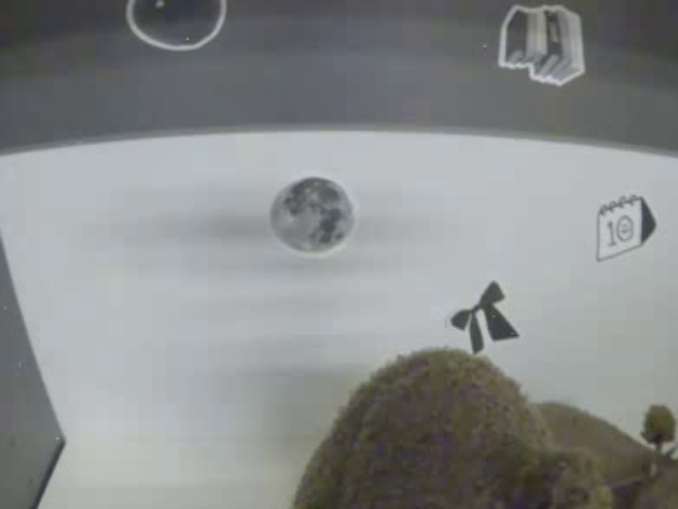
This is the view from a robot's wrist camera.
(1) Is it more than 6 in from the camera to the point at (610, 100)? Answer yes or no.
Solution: yes
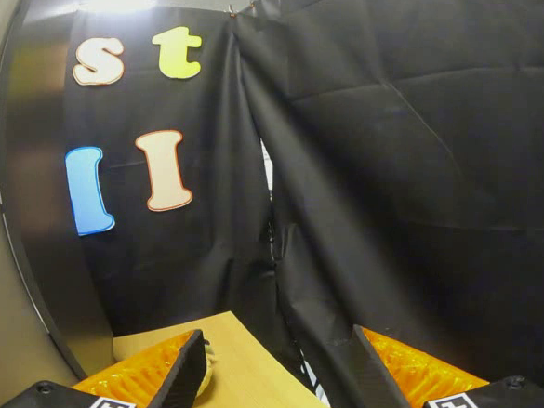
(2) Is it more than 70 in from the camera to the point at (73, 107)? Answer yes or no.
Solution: no
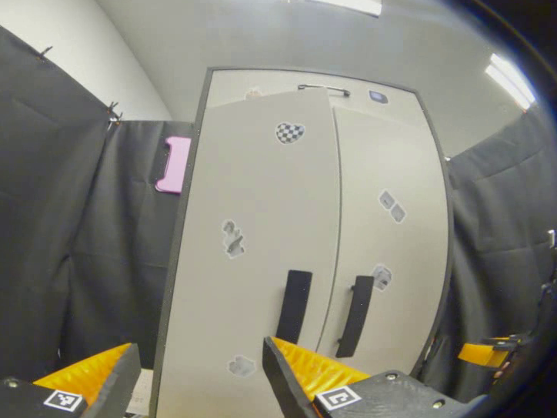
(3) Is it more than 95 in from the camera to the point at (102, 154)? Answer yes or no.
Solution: no
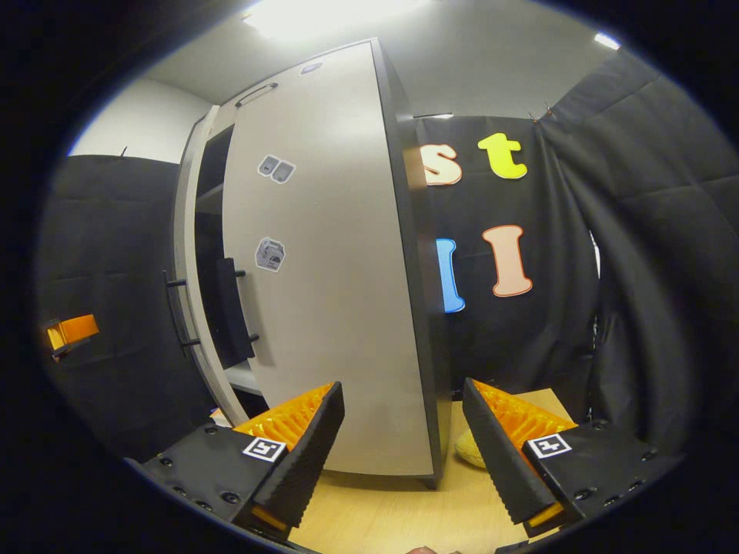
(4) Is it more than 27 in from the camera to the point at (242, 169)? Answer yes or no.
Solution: no
